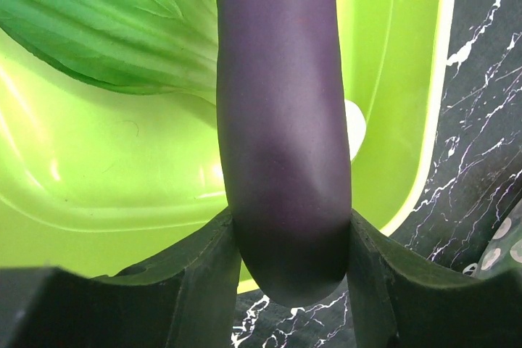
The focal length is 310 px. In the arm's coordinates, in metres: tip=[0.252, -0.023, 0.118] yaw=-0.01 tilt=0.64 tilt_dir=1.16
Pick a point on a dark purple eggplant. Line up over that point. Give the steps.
Dark purple eggplant: at (281, 122)
Going straight down, the gripper lands at: (293, 214)
Offset right in the picture ≈ -0.013 m
Offset up in the picture ≈ 0.048 m
Picture right, in the arm's axes = (cos(yaw), sin(yaw)) = (cos(-0.01), sin(-0.01)) = (1.000, -0.010)
Picture up, in the arm's axes = (-sin(yaw), cos(yaw)) = (0.010, 1.000)
Move = offset right × picture right + offset up × picture up = -0.013 × (1.000, -0.010) + 0.048 × (0.010, 1.000) = (-0.013, 0.048) m
Target = tip + move = (0.252, -0.023) + (-0.013, 0.048) = (0.239, 0.025) m
Length of the move = √((-0.013)² + 0.048²) = 0.050 m
Already lined up (within 0.02 m)? 0.050 ≥ 0.02, so no
